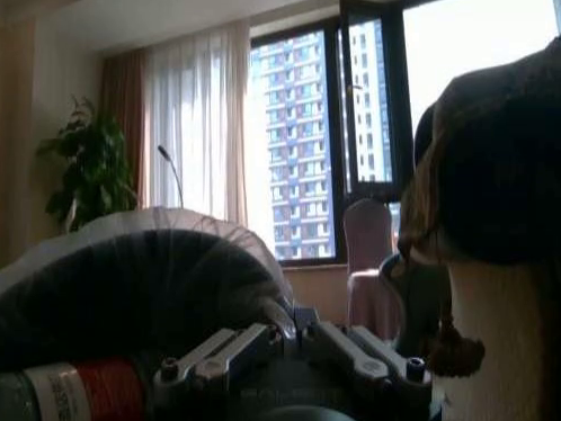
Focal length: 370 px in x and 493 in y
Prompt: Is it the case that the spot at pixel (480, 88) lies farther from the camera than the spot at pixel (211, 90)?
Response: No.

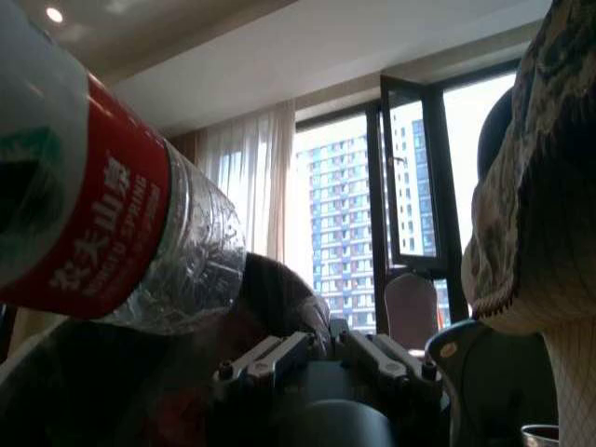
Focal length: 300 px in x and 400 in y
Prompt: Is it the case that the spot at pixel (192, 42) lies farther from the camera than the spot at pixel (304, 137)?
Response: No.

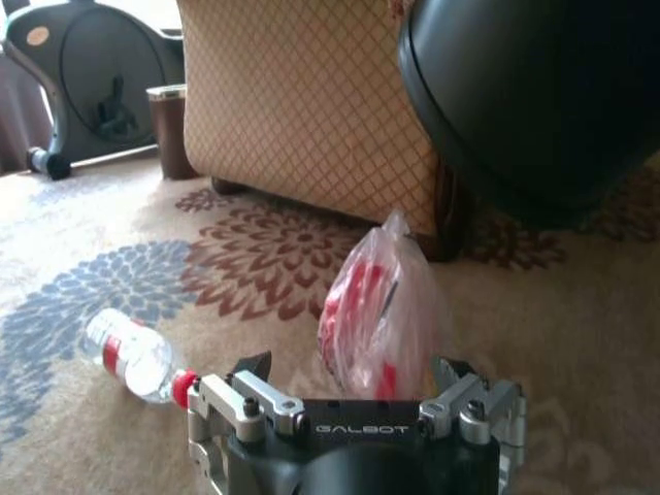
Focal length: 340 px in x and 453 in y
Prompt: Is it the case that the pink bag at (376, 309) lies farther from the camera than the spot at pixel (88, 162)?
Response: No.

